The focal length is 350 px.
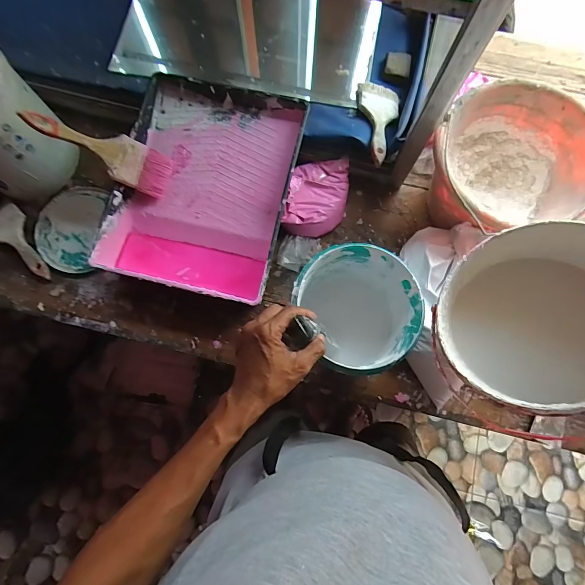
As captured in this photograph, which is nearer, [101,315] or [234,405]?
[234,405]

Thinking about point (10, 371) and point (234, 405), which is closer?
point (234, 405)

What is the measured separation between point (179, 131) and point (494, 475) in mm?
1470

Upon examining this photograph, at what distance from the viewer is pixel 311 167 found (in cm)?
63.5

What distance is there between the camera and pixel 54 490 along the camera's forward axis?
1214mm

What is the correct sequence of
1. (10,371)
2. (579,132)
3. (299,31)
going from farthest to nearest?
1. (10,371)
2. (299,31)
3. (579,132)

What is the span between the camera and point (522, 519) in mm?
1216

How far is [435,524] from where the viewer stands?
28.0 cm

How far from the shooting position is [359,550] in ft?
0.776

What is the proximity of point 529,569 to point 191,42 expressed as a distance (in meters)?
2.043

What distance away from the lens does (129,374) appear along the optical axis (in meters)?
1.367

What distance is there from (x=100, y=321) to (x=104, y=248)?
132 mm

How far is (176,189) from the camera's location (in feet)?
1.978

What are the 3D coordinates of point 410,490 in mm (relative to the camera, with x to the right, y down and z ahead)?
(109, 183, 321)

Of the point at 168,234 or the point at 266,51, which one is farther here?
the point at 266,51

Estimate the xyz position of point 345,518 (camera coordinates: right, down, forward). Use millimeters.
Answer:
(38, 163, 250)

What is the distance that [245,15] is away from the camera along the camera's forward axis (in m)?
0.996

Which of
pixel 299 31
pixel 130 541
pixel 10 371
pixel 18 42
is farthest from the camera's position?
pixel 10 371

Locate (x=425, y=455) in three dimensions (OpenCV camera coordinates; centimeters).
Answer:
(48.1, 58.7, 124.8)

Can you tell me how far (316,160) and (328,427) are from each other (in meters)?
0.986

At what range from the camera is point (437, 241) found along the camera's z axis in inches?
21.72

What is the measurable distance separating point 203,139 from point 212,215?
143 millimetres

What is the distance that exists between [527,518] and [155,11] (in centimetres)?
199.0
